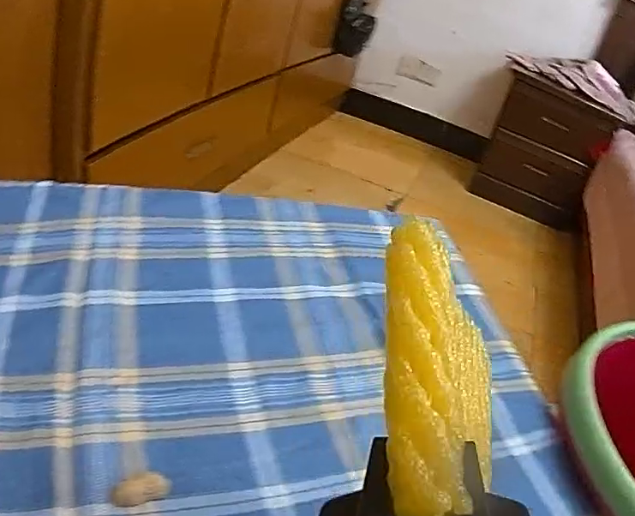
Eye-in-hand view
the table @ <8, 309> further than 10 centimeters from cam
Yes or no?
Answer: yes
